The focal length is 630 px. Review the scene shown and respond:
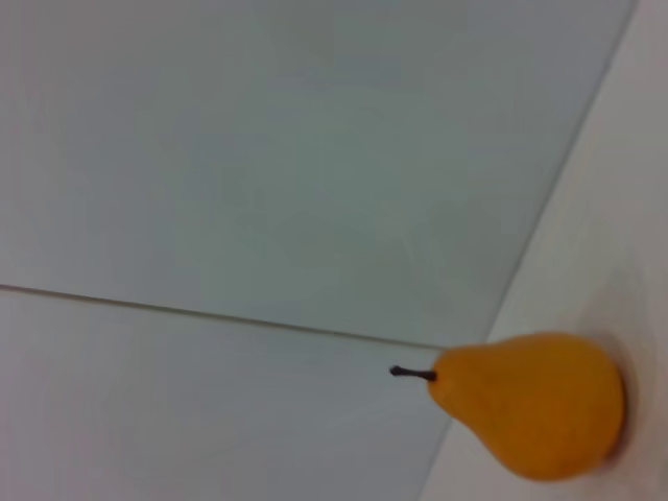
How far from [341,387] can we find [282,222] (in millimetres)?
148

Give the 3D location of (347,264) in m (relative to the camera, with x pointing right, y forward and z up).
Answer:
(0.004, 0.407, -0.007)

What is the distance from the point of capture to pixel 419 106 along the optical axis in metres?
0.352

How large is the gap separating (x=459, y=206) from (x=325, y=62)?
12.0 cm

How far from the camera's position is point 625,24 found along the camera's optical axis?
0.335 m

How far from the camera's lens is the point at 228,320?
42.8 cm

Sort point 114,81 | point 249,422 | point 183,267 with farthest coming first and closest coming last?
point 249,422 > point 183,267 > point 114,81

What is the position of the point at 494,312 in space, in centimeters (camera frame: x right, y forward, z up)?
(10.6, 43.8, -4.1)

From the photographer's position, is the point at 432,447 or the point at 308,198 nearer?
the point at 308,198

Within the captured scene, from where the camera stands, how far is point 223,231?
39.0 cm

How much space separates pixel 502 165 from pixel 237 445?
11.59 inches

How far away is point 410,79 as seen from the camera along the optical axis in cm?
34.4

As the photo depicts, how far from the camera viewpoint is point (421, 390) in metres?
0.476

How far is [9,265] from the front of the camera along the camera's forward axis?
15.74 inches

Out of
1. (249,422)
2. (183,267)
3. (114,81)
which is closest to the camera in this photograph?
(114,81)

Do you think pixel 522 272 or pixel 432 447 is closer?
pixel 522 272

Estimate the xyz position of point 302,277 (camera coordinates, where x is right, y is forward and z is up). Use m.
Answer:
(-0.025, 0.411, -0.015)

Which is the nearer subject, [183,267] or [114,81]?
[114,81]

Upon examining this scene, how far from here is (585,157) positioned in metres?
0.364

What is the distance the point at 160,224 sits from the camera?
38.6cm

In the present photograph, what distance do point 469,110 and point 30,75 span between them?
0.237 metres

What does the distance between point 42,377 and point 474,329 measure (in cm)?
30.5

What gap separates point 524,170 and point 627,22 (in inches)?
3.67
